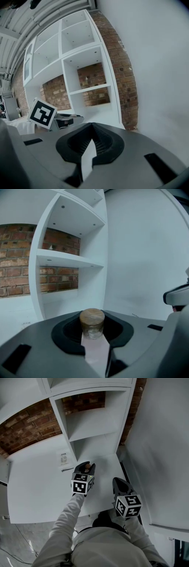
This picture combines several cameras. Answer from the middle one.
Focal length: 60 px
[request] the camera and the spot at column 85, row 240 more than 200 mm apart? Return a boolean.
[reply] True
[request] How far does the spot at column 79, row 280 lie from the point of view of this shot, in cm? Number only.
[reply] 41.4
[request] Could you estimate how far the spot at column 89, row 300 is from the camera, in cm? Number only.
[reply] 36.0
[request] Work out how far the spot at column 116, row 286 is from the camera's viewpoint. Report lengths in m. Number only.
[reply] 0.576
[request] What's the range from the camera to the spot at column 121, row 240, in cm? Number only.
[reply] 48.9
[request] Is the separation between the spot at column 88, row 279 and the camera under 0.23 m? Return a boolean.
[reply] False
